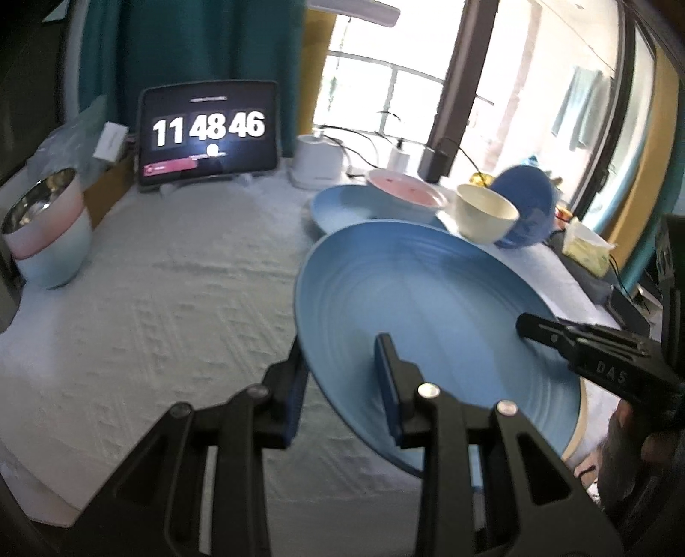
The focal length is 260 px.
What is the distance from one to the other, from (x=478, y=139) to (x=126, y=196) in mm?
2390

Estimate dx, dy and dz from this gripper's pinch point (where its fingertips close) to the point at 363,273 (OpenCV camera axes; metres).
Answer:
(0.015, -0.037, 0.034)

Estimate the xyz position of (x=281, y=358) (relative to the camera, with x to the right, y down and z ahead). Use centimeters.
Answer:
(-4.6, 6.3, 19.4)

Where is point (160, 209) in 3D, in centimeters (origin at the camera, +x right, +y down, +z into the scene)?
(-25.4, -9.5, 29.9)

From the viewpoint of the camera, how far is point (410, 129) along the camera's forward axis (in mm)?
1872

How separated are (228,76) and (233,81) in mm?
32

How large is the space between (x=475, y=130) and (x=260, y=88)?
7.456ft

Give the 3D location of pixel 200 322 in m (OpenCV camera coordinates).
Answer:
(-0.119, 0.039, 0.198)

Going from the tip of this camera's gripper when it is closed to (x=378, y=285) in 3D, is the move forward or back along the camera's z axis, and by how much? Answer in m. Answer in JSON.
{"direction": "forward", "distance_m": 0.034}

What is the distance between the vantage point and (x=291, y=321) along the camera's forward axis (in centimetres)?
22.2

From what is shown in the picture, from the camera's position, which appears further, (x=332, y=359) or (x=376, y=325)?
(x=376, y=325)

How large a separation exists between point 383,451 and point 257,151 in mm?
439

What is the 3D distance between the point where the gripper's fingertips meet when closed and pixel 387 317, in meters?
0.036

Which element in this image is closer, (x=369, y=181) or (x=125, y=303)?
(x=125, y=303)

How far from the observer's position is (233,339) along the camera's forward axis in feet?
0.641

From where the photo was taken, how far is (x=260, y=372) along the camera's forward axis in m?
0.181

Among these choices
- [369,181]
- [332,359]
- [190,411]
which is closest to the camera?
[190,411]

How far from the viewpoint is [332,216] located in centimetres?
35.2

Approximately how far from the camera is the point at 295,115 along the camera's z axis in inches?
16.22

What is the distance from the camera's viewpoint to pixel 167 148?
0.309m

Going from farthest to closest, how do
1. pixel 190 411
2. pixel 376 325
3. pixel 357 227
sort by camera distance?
pixel 357 227, pixel 376 325, pixel 190 411

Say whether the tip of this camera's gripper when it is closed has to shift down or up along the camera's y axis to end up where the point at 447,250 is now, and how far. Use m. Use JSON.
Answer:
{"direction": "up", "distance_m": 0.056}

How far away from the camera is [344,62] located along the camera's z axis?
1.424m

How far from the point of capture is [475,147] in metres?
1.848

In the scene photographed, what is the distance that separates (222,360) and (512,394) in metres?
0.203

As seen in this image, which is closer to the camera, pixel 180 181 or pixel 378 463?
pixel 378 463

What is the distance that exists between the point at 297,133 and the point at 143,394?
477mm
